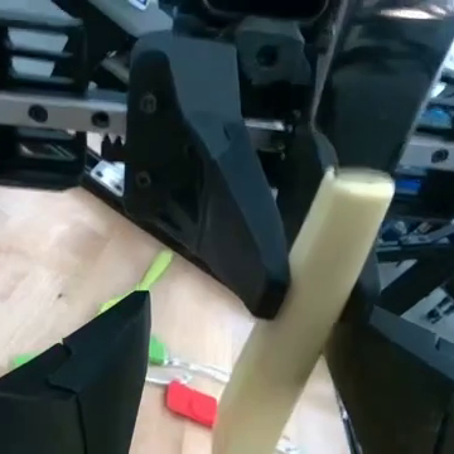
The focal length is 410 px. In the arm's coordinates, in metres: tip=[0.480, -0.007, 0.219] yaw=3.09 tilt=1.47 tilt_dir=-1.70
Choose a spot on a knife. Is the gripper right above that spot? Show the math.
Knife: pixel (315, 278)
Where the gripper would land: (230, 302)
Error right in the image ≈ -0.006 m, after correcting for the viewing angle (in raw pixels, the point is right of the landing spot)
Error up in the image ≈ -0.027 m, after correcting for the viewing angle (in raw pixels, the point is above the landing spot)
Image right, in the arm's axes = (cos(yaw), sin(yaw)) = (cos(3.09), sin(3.09)) = (-0.999, 0.052)
Image up, in the arm's axes = (-sin(yaw), cos(yaw)) = (-0.052, -0.999)
Move = error right * image right + error up * image up = -0.006 * (-0.999, 0.052) + (-0.027) * (-0.052, -0.999) = (0.007, 0.027) m
Target = tip + move = (0.480, -0.007) + (0.007, 0.027) = (0.487, 0.020) m
Length of the move = sqrt(0.007^2 + 0.027^2) = 0.028 m
Lined up (within 0.02 m)? 0.028 >= 0.02, so no
